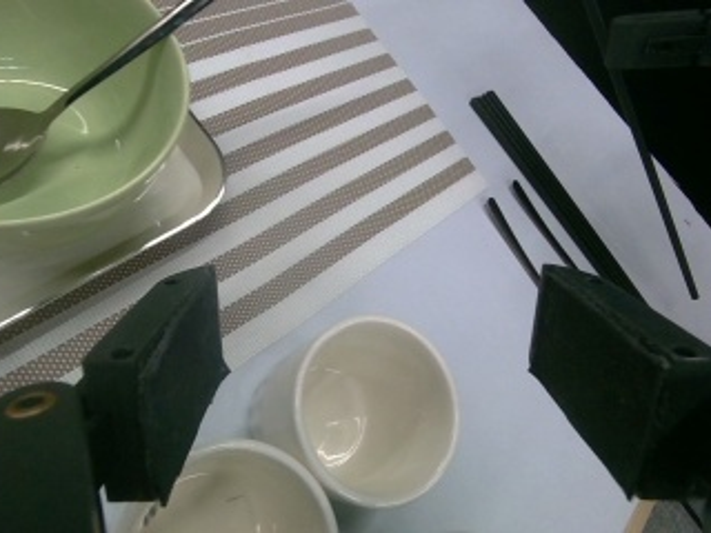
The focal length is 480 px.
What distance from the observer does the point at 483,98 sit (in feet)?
1.16

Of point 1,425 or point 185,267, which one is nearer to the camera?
point 1,425

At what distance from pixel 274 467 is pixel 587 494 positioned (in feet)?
0.69

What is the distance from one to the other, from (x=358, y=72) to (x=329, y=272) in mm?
146

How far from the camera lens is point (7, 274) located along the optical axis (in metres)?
0.18

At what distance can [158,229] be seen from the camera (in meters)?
0.21

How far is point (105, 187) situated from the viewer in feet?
0.64

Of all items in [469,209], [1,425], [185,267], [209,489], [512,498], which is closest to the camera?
[1,425]

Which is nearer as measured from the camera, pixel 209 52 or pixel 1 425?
pixel 1 425

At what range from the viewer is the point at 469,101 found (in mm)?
355

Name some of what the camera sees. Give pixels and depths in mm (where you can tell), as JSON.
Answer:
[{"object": "green bowl", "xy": [16, 101]}, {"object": "small metal tray", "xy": [136, 238], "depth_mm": 206}, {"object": "white cup", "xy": [365, 405], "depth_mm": 221}]

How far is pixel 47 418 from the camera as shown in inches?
2.38

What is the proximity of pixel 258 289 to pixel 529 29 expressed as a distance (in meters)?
0.36

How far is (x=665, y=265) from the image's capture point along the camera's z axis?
38.5 centimetres

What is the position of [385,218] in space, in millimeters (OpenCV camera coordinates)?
(17, -28, 280)

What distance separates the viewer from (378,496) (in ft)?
0.51

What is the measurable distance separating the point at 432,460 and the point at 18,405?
0.445 ft

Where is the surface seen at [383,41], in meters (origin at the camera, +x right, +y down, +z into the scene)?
(0.019, -0.157, 0.337)
